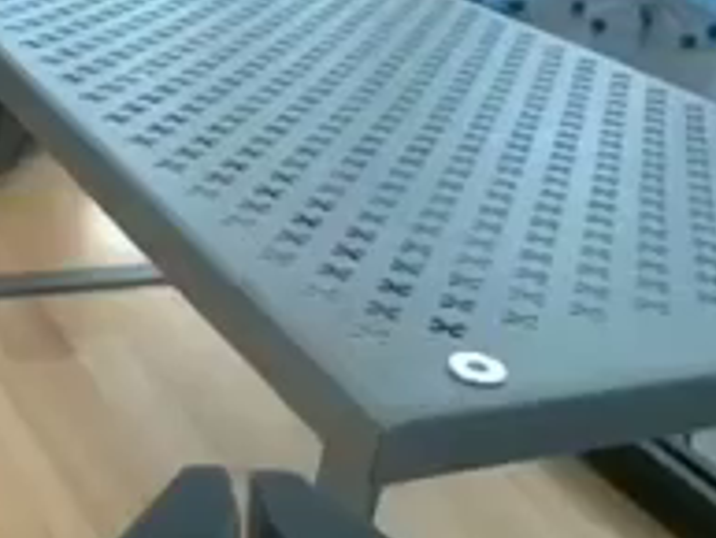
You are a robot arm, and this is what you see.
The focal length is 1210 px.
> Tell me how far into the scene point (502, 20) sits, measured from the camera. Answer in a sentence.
Measured from the camera, point (502, 20) is 0.464 m away.
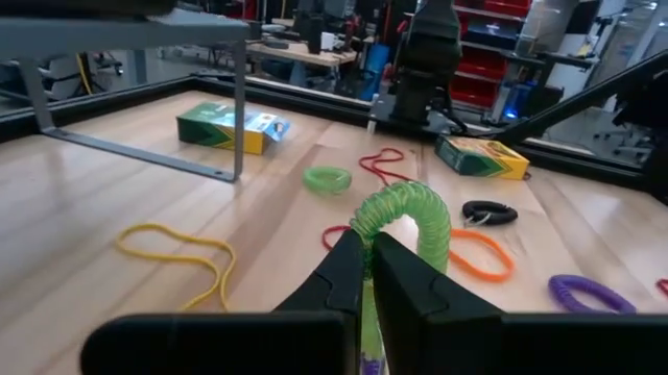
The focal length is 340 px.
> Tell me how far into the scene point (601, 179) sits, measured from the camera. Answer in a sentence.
Measured from the camera, point (601, 179) is 0.490 m away.
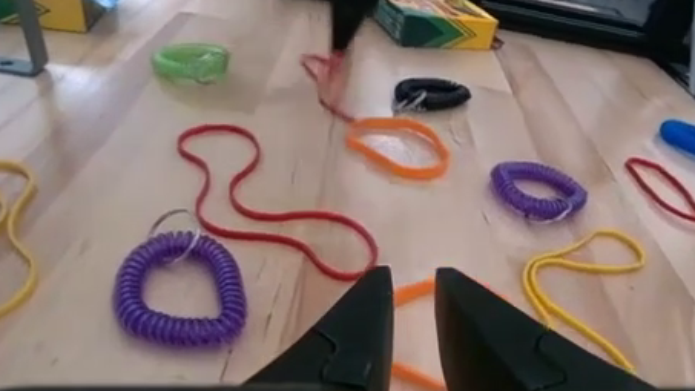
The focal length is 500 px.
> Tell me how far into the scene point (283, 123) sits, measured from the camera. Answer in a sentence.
Measured from the camera, point (283, 123) is 0.299 m away.
